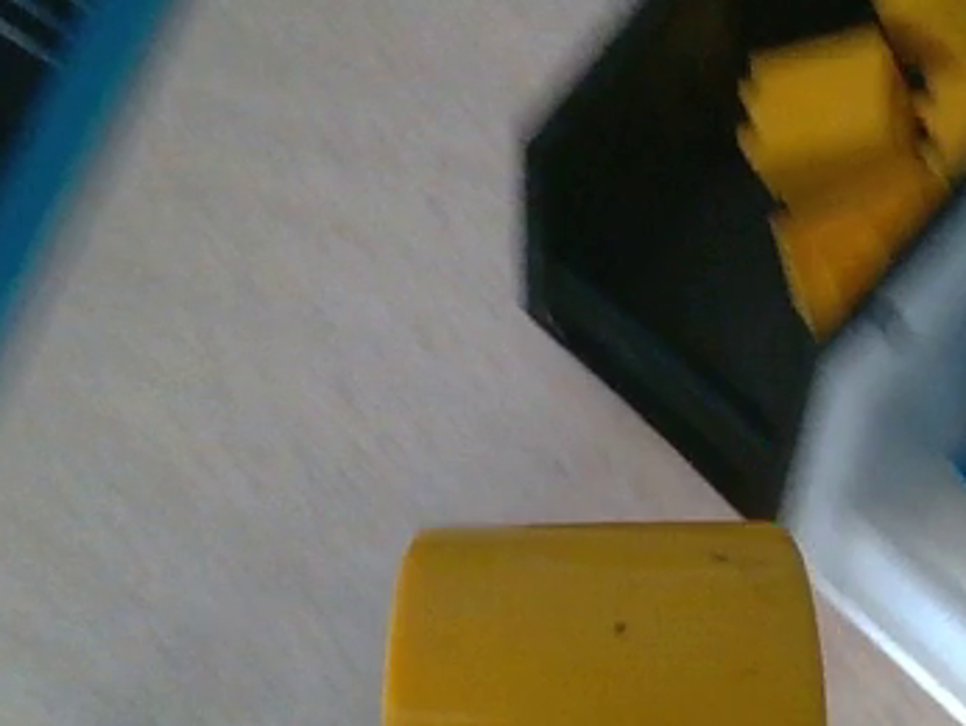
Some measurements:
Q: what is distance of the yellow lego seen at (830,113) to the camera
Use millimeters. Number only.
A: 309
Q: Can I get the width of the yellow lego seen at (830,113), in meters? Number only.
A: 0.047
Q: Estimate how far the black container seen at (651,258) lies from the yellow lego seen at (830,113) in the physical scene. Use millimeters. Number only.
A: 76
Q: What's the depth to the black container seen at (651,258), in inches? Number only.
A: 14.1
